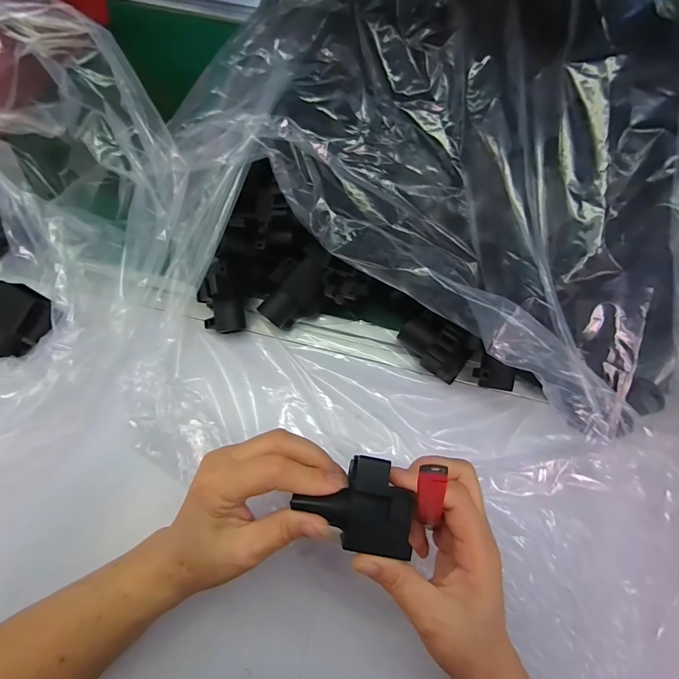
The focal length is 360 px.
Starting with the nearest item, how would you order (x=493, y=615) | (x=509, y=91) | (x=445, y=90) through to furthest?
(x=493, y=615)
(x=509, y=91)
(x=445, y=90)

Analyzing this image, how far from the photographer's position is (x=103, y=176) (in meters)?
0.443

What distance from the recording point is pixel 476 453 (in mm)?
339

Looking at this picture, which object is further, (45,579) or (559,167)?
(45,579)

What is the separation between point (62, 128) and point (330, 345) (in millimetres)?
402

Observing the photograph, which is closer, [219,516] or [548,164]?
[219,516]

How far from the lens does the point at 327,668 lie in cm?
27.6

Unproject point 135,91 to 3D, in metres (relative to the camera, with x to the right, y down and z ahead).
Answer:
(-0.177, -0.215, 0.316)

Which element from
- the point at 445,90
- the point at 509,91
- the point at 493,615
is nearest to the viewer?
the point at 493,615

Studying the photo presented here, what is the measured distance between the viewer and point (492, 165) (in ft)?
0.915

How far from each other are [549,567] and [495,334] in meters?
0.198

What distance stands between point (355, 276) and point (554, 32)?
0.248m

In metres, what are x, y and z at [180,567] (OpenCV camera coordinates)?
(-0.091, 0.130, 0.207)

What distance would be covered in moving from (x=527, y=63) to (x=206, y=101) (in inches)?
11.28

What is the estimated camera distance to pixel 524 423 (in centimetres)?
35.2

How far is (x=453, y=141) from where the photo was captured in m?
0.312

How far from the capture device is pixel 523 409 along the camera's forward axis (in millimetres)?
357

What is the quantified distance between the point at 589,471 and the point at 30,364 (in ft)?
1.630

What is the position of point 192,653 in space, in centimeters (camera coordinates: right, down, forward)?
(-11.1, 23.9, 27.6)

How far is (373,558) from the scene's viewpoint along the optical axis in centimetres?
19.9

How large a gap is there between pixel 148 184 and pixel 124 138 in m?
0.044

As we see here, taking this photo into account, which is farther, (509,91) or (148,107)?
(148,107)

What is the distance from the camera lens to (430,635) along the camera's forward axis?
7.80 inches
